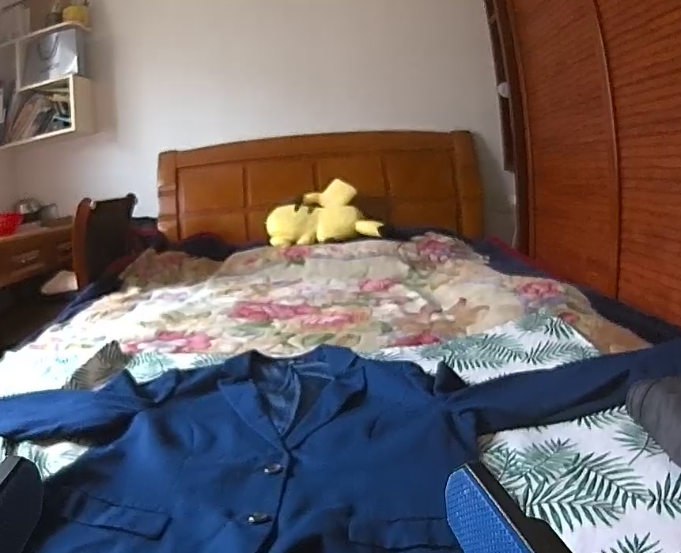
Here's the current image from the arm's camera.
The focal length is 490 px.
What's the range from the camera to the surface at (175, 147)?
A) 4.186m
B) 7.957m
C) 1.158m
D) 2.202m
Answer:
D
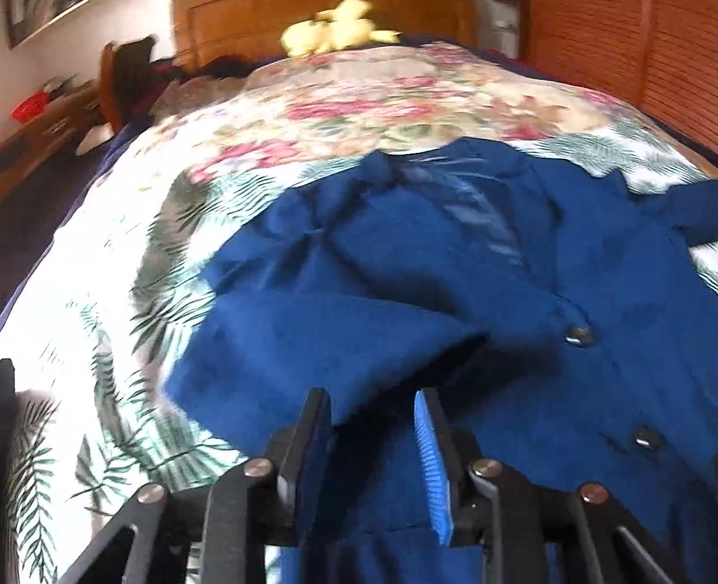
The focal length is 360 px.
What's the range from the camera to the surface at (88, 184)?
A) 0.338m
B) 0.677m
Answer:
B
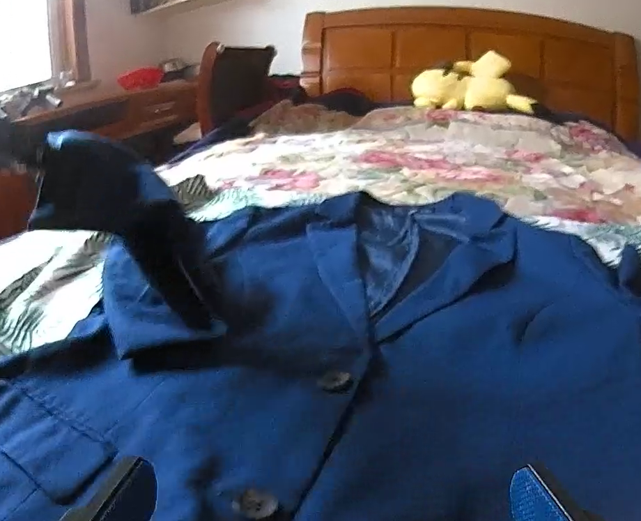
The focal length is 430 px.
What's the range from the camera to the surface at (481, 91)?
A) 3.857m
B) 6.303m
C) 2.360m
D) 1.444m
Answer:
D
